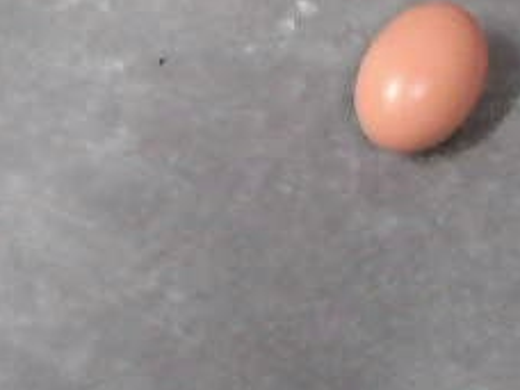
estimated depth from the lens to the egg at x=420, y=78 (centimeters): 35.1
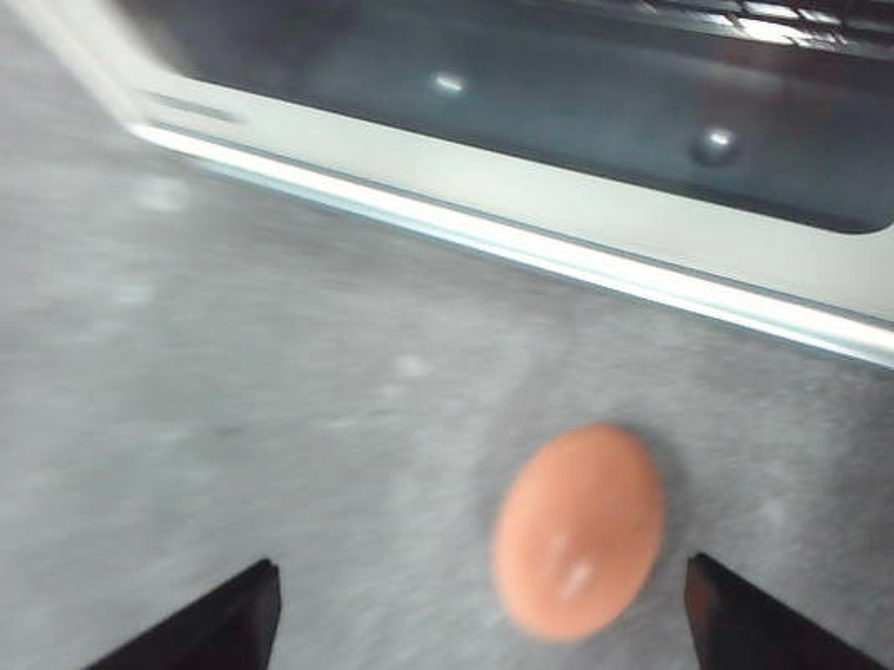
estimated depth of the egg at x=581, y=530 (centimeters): 19.0
